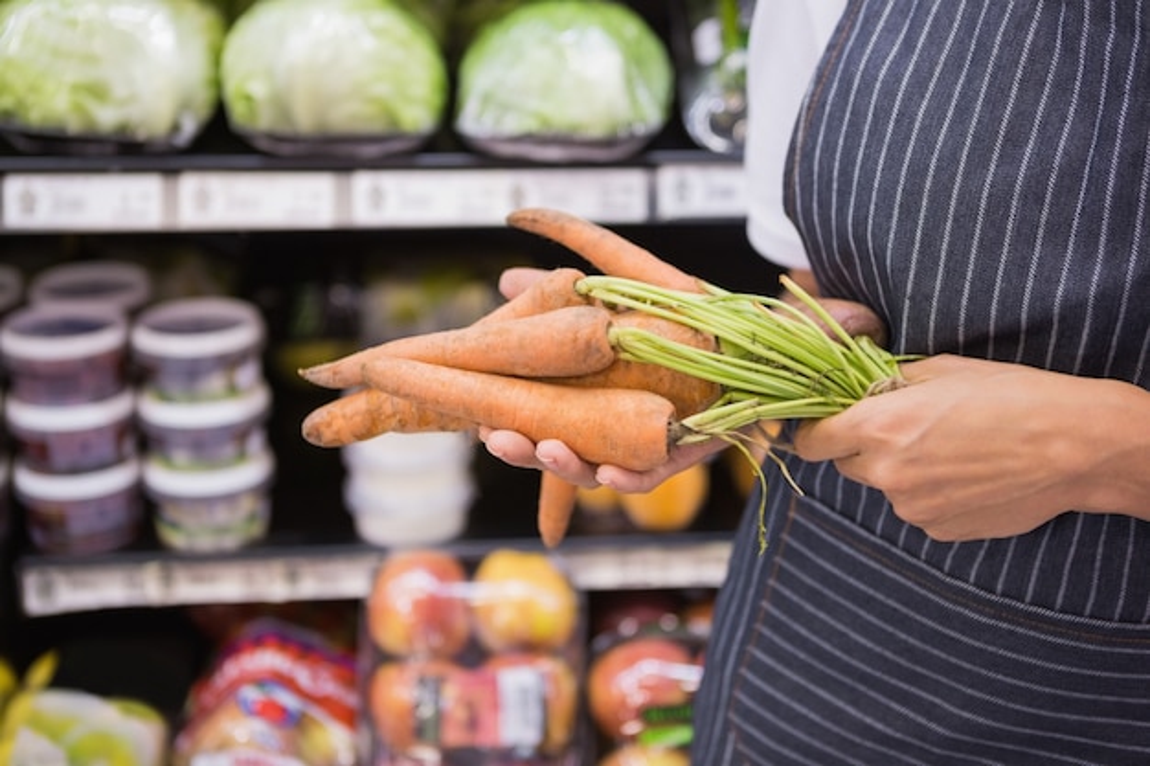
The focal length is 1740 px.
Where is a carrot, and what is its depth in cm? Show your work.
Position in the image: (495, 349)
Edges: (300, 371), (608, 338)
Size in pixels = √((608 - 300)² + (371 - 338)²) = 310 px
Physical size ≈ 17.7 cm
Depth = focal length · physical size / size in pixels = 1740 · 17.7 / 310 = 99.3 cm
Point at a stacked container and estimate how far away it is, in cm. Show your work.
Position in the image: (204, 421)
Edges: (195, 298), (214, 550)
Size in pixels = √((214 - 195)² + (550 - 298)²) = 253 px
Physical size ≈ 20.6 cm
Depth = focal length · physical size / size in pixels = 1740 · 20.6 / 253 = 141.7 cm
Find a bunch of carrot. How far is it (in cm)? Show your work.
Position in the image: (605, 362)
Edges: (307, 379), (886, 351)
Size in pixels = √((886 - 307)² + (379 - 351)²) = 580 px
Physical size ≈ 32.9 cm
Depth = focal length · physical size / size in pixels = 1740 · 32.9 / 580 = 98.7 cm
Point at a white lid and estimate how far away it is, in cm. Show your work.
Position in the image: (197, 327)
Edges: (133, 333), (261, 322)
Size in pixels = √((261 - 133)² + (333 - 322)²) = 128 px
Physical size ≈ 10.7 cm
Depth = focal length · physical size / size in pixels = 1740 · 10.7 / 128 = 145.5 cm
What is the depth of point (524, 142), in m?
1.339
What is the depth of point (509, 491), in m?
1.561
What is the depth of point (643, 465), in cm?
97.7
